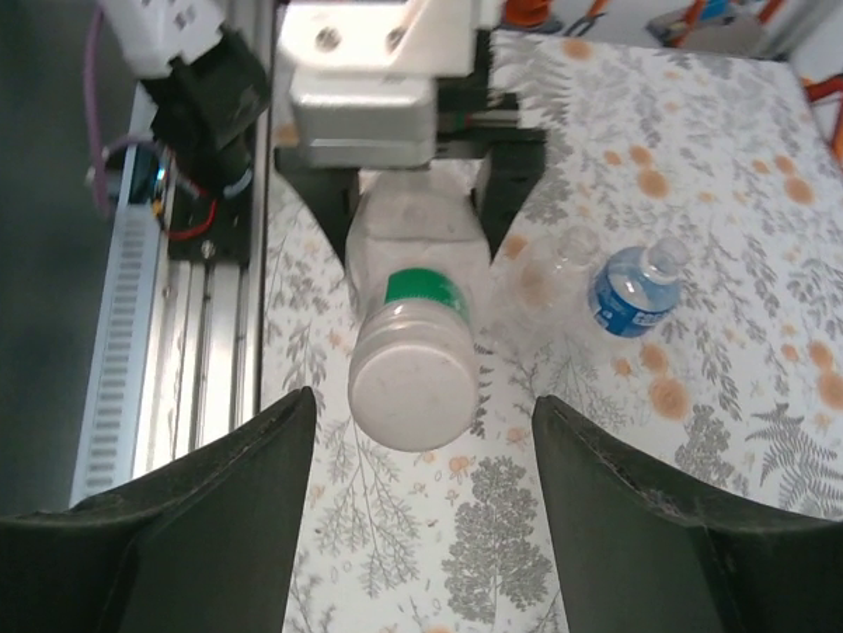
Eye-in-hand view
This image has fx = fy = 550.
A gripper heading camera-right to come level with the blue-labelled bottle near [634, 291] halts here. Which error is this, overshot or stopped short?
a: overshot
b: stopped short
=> b
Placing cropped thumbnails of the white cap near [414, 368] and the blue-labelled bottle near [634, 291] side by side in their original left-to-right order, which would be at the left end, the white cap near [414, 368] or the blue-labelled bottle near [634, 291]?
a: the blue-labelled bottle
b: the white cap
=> b
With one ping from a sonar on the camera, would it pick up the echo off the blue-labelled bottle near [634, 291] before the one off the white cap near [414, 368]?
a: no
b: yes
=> a
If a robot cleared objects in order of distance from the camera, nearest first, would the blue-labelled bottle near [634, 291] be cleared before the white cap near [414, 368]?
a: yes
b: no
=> b
